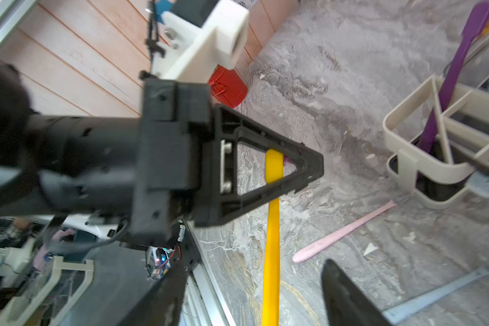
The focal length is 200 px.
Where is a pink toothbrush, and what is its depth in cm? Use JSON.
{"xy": [326, 241], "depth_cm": 29.4}
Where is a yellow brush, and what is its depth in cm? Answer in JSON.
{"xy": [275, 159], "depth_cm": 13.3}
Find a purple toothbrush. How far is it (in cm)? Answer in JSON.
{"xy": [479, 17], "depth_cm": 16.3}
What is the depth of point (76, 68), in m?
0.488
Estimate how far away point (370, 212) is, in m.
0.286
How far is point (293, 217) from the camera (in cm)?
34.7
